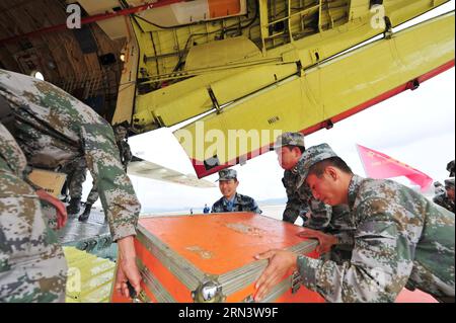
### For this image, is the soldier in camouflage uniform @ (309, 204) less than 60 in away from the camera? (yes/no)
no

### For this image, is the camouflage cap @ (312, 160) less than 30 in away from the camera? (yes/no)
no

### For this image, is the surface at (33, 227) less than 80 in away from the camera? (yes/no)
yes

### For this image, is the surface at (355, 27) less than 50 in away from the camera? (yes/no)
no

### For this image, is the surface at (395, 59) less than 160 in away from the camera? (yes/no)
yes

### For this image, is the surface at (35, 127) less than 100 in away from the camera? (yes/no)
yes

